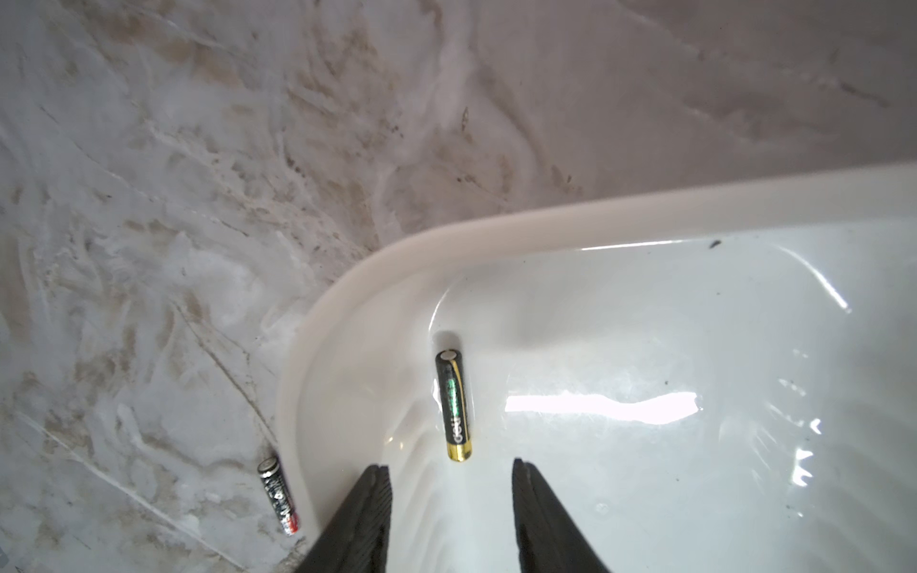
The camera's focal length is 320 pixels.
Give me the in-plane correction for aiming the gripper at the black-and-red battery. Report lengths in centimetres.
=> 9.3 cm left / 7.9 cm down
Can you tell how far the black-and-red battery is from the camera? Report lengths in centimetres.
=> 17.4 cm
